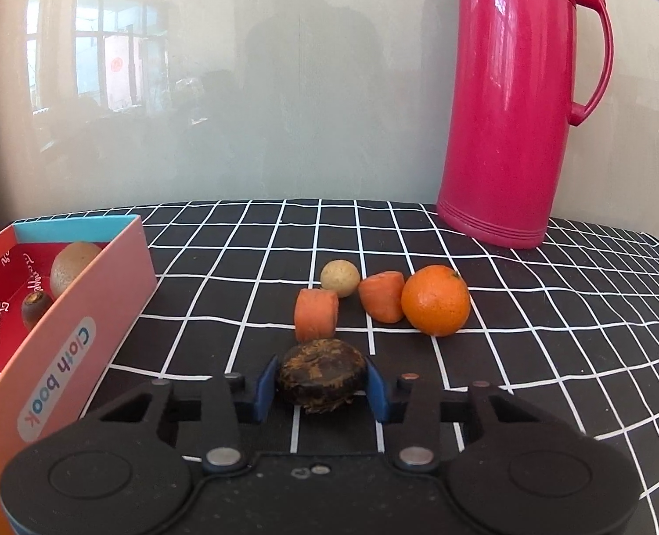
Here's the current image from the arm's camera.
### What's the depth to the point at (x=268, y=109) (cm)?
I'd estimate 35.6 cm.

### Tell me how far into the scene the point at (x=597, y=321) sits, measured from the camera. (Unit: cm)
It's 20.2 cm away.

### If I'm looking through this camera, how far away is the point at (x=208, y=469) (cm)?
Depth: 4.9 cm.

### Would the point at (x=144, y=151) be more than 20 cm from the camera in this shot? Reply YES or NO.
YES

